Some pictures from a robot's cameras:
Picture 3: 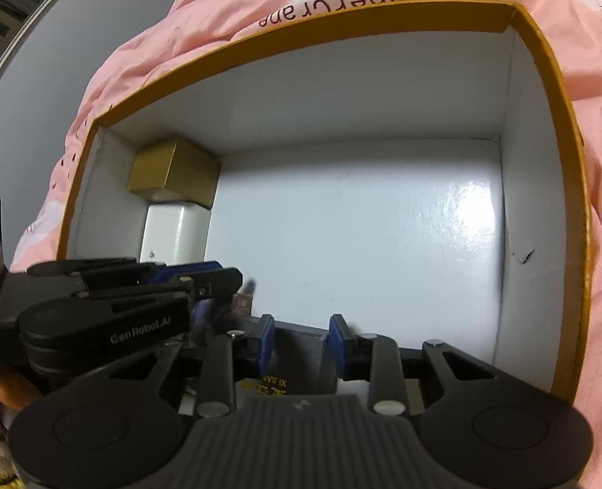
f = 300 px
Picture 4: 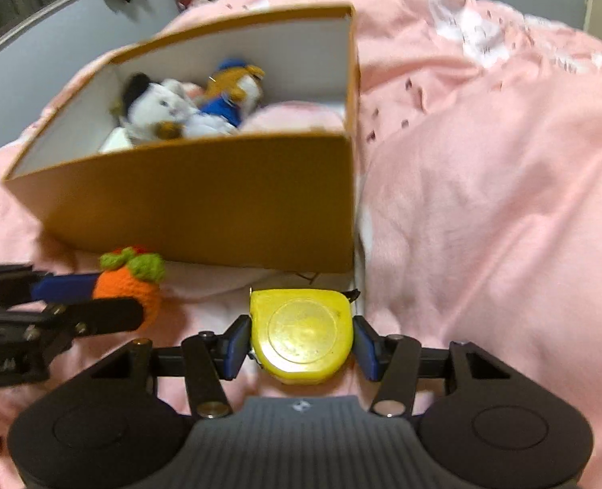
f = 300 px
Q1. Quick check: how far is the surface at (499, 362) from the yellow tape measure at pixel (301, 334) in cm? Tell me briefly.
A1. Best guess: 7.9 cm.

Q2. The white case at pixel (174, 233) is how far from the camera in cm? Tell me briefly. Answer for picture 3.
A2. It's 24.0 cm away.

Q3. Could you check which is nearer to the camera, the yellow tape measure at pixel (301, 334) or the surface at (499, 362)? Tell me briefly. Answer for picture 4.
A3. That's the surface at (499, 362).

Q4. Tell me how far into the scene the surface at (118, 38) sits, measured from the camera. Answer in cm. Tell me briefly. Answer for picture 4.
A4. 113.7 cm from the camera.

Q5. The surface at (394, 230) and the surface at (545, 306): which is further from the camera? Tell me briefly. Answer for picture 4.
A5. I think the surface at (394, 230).

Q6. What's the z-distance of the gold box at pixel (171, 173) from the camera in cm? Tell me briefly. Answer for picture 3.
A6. I'd say 21.5 cm.

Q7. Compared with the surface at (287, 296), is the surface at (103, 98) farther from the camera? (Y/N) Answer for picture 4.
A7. Y

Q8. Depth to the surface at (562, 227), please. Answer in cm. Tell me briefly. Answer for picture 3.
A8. Close to 6.8 cm.

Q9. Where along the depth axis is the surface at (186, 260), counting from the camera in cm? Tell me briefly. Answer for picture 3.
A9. That's 24.1 cm.

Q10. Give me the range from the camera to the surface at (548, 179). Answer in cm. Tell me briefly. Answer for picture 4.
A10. Approximately 10.1 cm.

